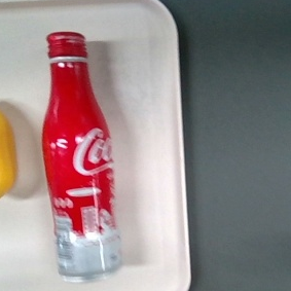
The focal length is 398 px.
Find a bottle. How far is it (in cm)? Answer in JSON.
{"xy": [80, 184], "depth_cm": 28.8}
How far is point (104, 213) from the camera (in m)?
0.300
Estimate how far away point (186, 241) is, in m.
0.350
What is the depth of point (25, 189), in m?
0.346
